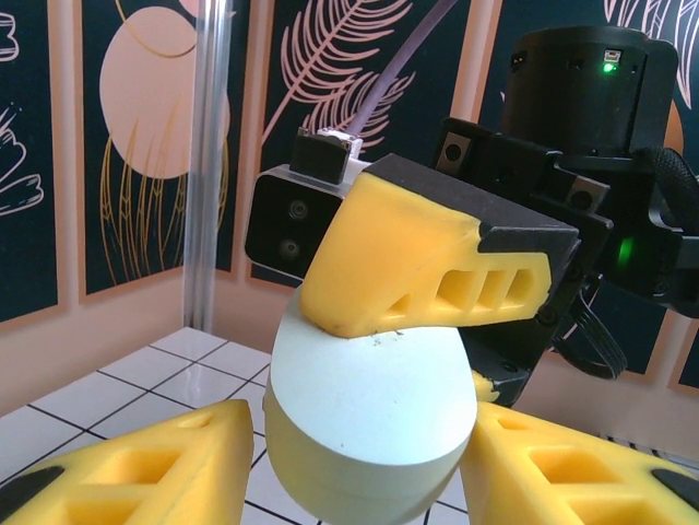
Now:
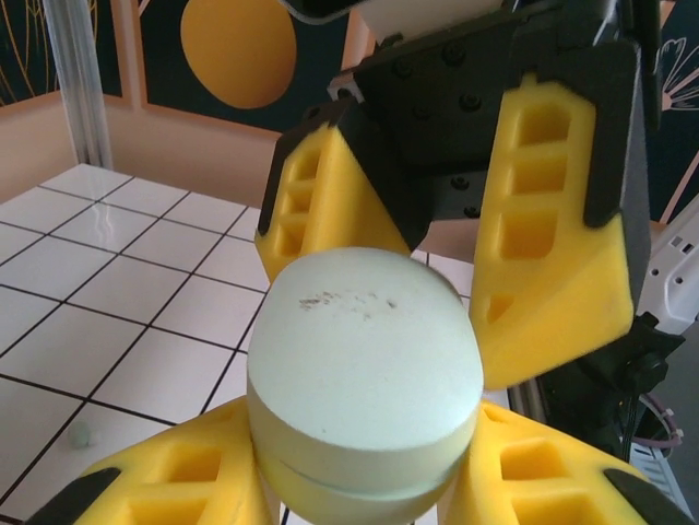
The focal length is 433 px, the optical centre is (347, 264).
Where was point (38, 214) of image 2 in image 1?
[144, 371]
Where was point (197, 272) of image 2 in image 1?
hidden
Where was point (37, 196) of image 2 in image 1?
[146, 354]
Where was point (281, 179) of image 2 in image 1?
moved
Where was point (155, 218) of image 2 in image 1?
[244, 380]
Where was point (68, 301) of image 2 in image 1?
hidden
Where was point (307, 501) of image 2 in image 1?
moved
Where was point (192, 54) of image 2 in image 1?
hidden
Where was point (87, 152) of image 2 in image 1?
[193, 317]
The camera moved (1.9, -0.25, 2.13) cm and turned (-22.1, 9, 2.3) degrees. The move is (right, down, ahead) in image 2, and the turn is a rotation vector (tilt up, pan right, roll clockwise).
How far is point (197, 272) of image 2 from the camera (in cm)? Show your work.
Same point in image 1: hidden, so can't triangulate
Depth by eye ≈ 54.9 cm
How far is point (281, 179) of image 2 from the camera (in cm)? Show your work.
Same point in image 1: it moved, so can't triangulate
Depth by eye ≈ 13.4 cm
